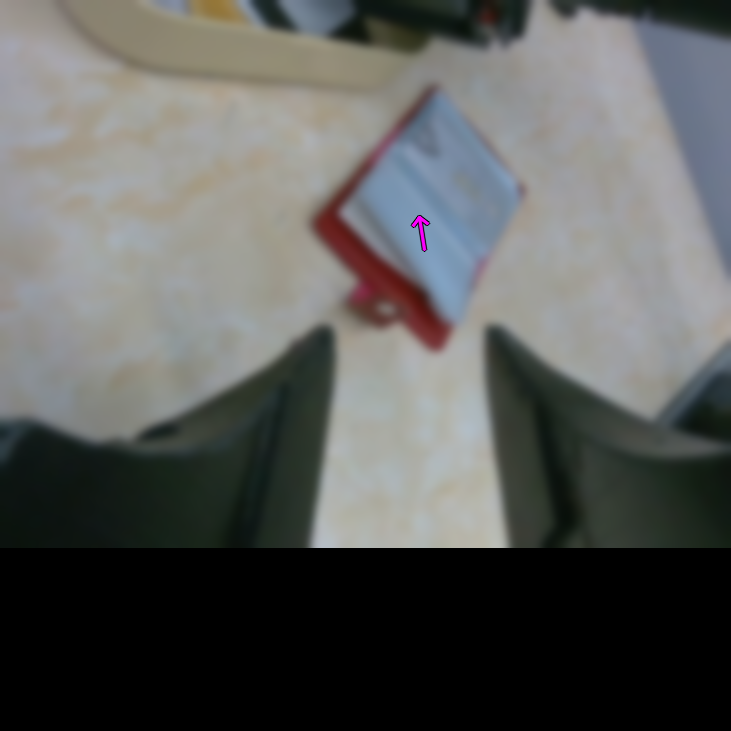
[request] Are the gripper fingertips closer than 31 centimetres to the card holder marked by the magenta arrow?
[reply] Yep
